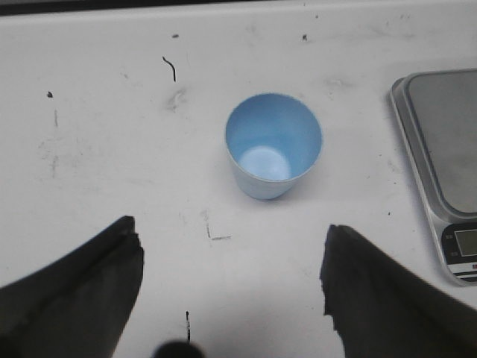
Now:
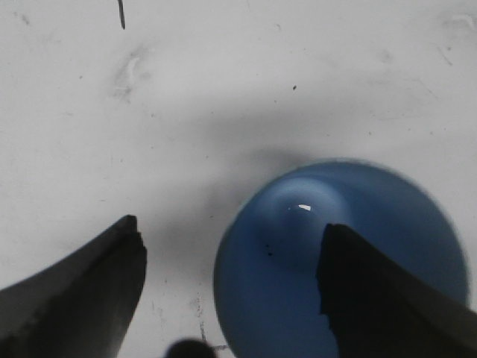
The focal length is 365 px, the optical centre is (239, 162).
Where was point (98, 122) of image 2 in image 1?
[157, 121]
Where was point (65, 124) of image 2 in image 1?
[140, 121]
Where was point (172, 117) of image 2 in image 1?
[196, 119]
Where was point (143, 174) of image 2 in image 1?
[179, 145]
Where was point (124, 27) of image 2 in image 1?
[175, 81]
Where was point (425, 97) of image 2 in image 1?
[322, 113]
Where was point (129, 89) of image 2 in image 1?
[175, 106]
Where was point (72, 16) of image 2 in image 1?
[149, 75]
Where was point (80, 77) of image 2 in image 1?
[151, 101]
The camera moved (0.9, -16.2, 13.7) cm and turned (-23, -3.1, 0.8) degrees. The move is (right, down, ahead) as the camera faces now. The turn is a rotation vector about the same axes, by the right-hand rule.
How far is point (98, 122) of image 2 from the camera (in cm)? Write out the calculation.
Match in image 1: (157, 121)
Lens distortion: small
Corrected for the turn = (157, 121) rotated by (23, 3.1, -0.8) degrees = (166, -41)
Disparity in y = -41 - 122 = -163 px
Pixels from centre = -41 - 162 = -203 px
Depth = (focal length × move down - pixels from centre × move ahead) / disparity = (365 × (-16.2) - (-203) × 13.7) / (-163) = (-5913 - (-2781.1)) / (-163) = -3131.9 / (-163) = 19.2 cm
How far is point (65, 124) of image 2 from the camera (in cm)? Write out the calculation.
Match in image 1: (140, 121)
Lens distortion: small
Corrected for the turn = (140, 121) rotated by (23, 3.1, -0.8) degrees = (147, -40)
Disparity in y = -40 - 124 = -164 px
Pixels from centre = -40 - 162 = -202 px
Depth = (focal length × move down - pixels from centre × move ahead) / disparity = (365 × (-16.2) - (-202) × 13.7) / (-164) = (-5913 - (-2767.4)) / (-164) = -3145.6 / (-164) = 19.2 cm
